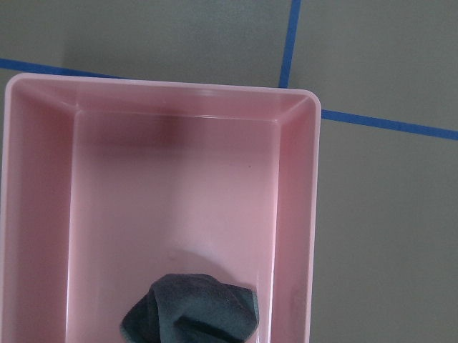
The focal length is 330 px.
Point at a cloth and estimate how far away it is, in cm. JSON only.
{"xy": [194, 311], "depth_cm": 31.2}
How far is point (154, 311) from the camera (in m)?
0.33
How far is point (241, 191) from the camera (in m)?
0.36
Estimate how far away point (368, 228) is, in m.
0.37
